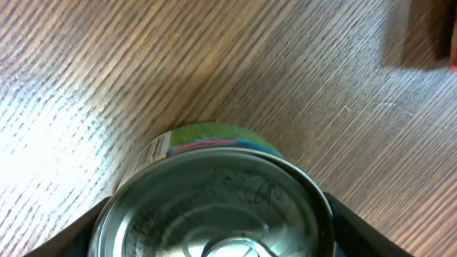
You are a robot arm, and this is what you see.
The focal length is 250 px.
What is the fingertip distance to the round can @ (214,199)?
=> 2.4 centimeters
